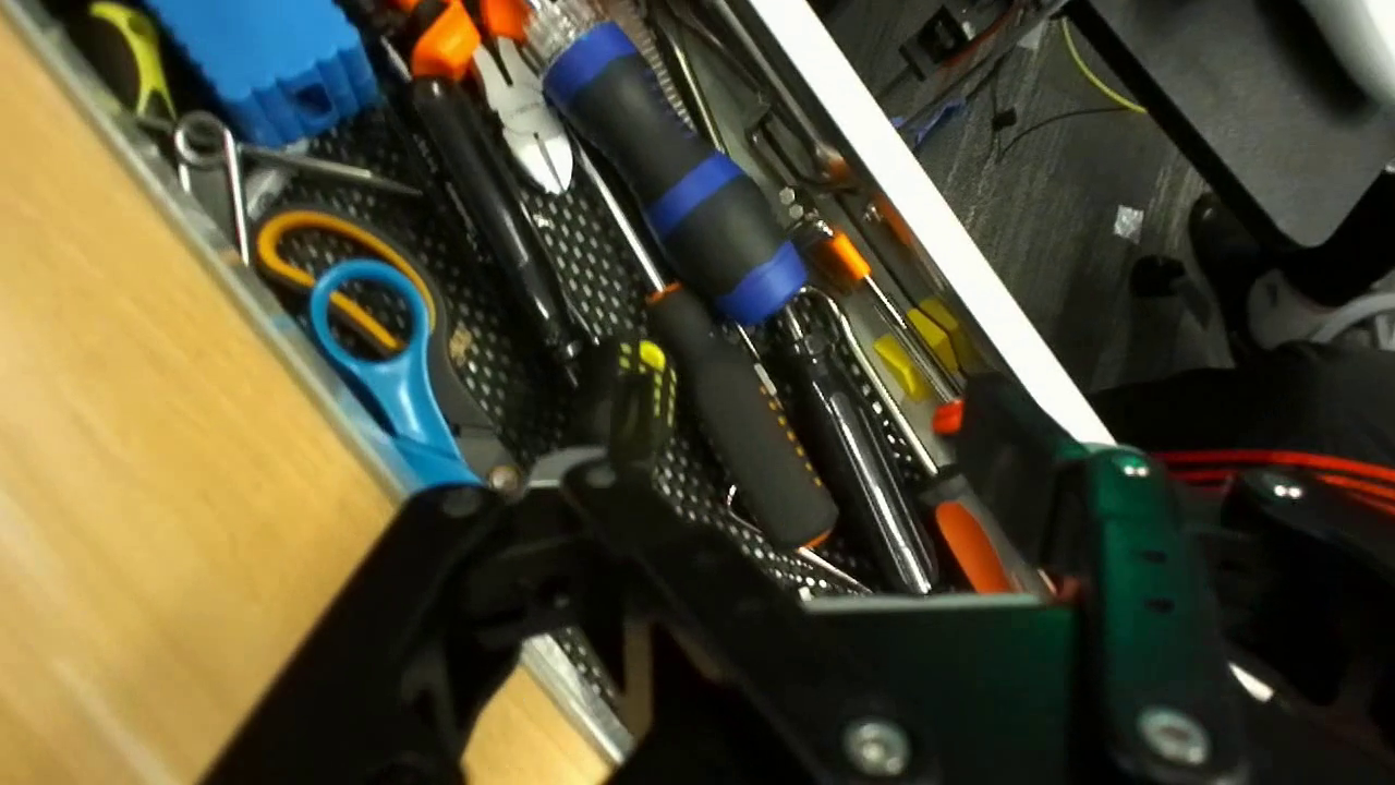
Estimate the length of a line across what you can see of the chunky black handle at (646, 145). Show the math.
Physical size ≈ 14.2 cm
Edges: (565, 47), (782, 308)
Apparent size = √((782 - 565)² + (308 - 47)²) = 339 px
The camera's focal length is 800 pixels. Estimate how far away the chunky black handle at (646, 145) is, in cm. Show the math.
Distance from the camera = focal length × physical size / apparent size = 800 × 14.2 / 339 = 33.5 cm
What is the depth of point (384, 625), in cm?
8.9
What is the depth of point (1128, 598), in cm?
8.5
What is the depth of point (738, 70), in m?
0.358
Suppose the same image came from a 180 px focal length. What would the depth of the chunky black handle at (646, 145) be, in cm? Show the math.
Distance from the camera = focal length × physical size / apparent size = 180 × 14.2 / 339 = 7.5 cm
